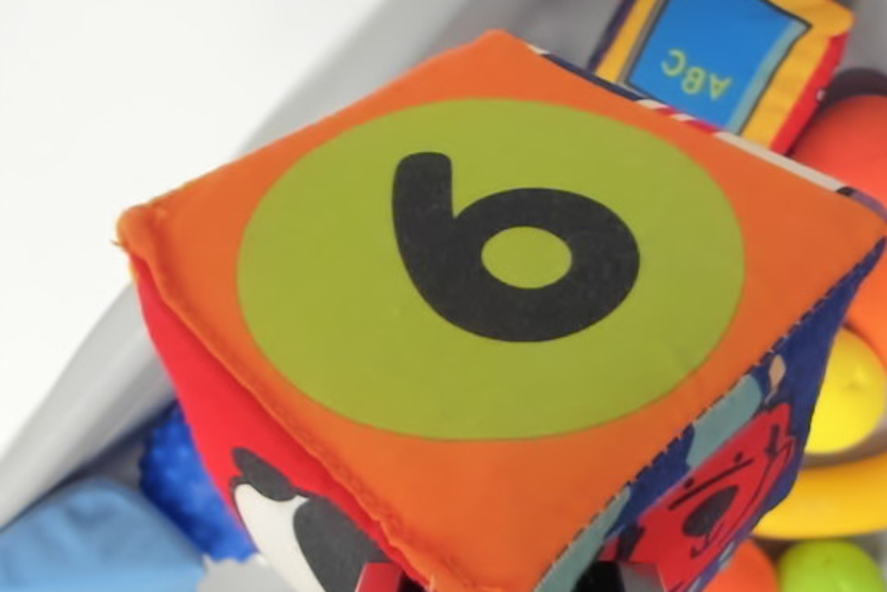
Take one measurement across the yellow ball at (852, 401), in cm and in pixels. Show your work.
Real span ≈ 5.0 cm
Opposite edges: (840, 449), (867, 345)
Span in pixels = sqrt((867 - 840)^2 + (449 - 345)^2) = 107 px
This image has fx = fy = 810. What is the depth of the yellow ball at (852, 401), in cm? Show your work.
Distance from the camera = focal length * real span / span in pixels = 810 * 5.0 / 107 = 37.9 cm
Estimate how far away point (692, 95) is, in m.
0.314
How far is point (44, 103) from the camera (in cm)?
38.5
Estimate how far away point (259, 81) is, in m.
0.381
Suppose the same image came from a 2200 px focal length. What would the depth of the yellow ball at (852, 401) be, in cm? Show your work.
Distance from the camera = focal length * real span / span in pixels = 2200 * 5.0 / 107 = 102.8 cm
